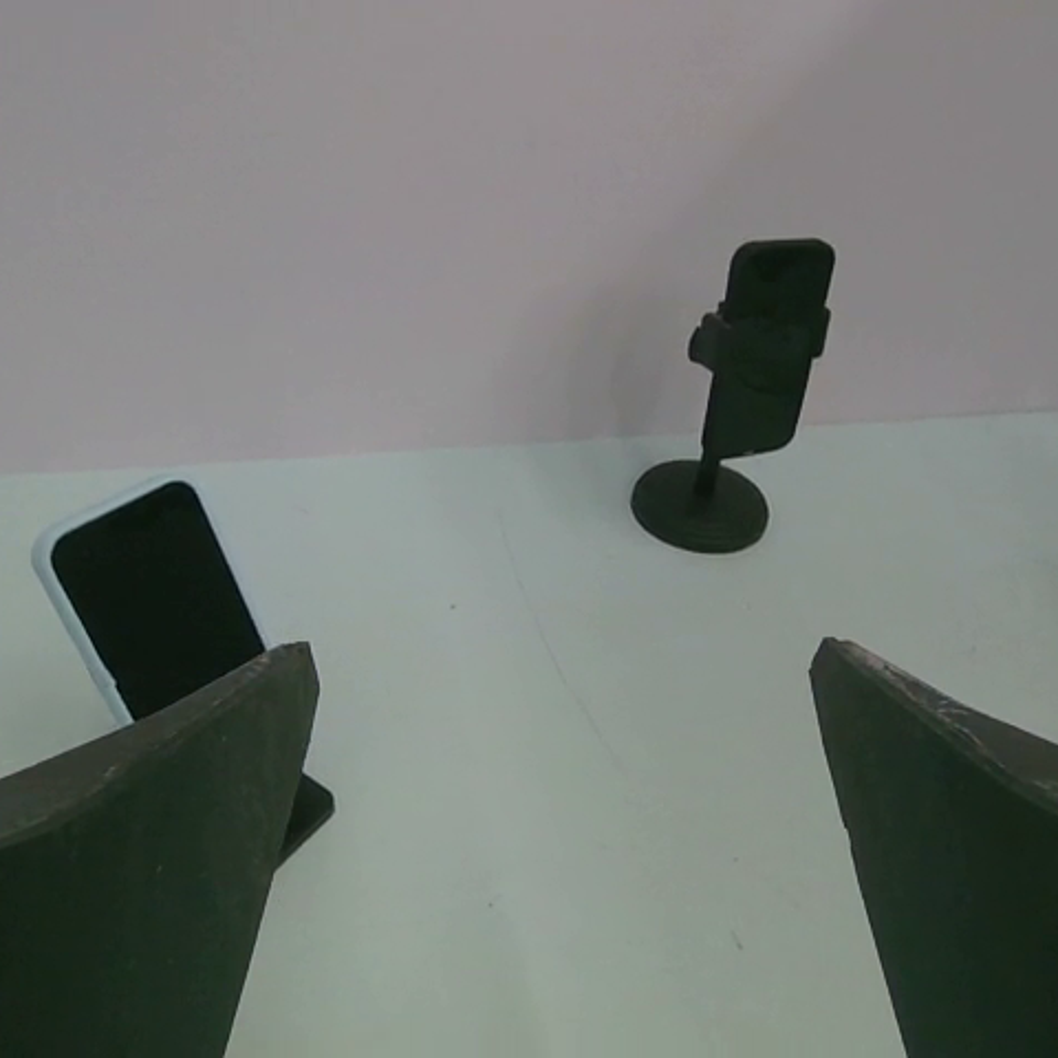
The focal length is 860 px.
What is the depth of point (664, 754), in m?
0.512
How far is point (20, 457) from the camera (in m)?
0.654
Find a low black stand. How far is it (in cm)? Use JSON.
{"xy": [765, 336], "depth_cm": 55.6}
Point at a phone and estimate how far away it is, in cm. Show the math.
Pixel: (137, 574)
Opposite edges: (70, 636), (226, 558)
Size in the image = sqrt((226 - 70)^2 + (636 - 558)^2) = 174 px
True size ≈ 7.3 cm
Depth = focal length * true size / size in the image = 860 * 7.3 / 174 = 36.1 cm
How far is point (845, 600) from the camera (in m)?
0.641
